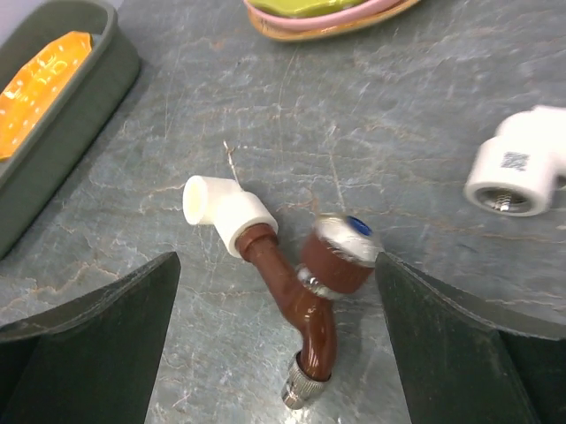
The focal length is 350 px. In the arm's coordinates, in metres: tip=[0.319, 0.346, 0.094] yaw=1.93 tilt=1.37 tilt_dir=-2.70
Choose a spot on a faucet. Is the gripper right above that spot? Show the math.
Faucet: at (339, 252)
Where the gripper would land: (307, 283)
Error right in the picture ≈ 0.021 m
Error up in the picture ≈ 0.009 m
Picture right, in the arm's axes = (cos(yaw), sin(yaw)) = (cos(1.93), sin(1.93)) = (-0.352, 0.936)
Picture up, in the arm's axes = (-sin(yaw), cos(yaw)) = (-0.936, -0.352)
Move = error right * picture right + error up * picture up = 0.021 * (-0.352, 0.936) + 0.009 * (-0.936, -0.352) = (-0.016, 0.016) m
Goal = tip + move = (0.319, 0.346) + (-0.016, 0.016) = (0.303, 0.362) m
Distance to move = sqrt((-0.016)^2 + 0.016^2) = 0.023 m
Lined up (within 0.02 m)? 0.023 >= 0.02, so no
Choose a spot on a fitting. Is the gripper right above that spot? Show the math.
Fitting: at (519, 165)
Where the gripper would land: (307, 283)
Error right in the picture ≈ 0.110 m
Error up in the picture ≈ 0.044 m
Picture right, in the arm's axes = (cos(yaw), sin(yaw)) = (cos(1.93), sin(1.93)) = (-0.352, 0.936)
Picture up, in the arm's axes = (-sin(yaw), cos(yaw)) = (-0.936, -0.352)
Move = error right * picture right + error up * picture up = 0.110 * (-0.352, 0.936) + 0.044 * (-0.936, -0.352) = (-0.080, 0.087) m
Goal = tip + move = (0.319, 0.346) + (-0.080, 0.087) = (0.239, 0.433) m
Distance to move = sqrt((-0.080)^2 + 0.087^2) = 0.118 m
Lined up (within 0.02 m)? 0.118 >= 0.02, so no
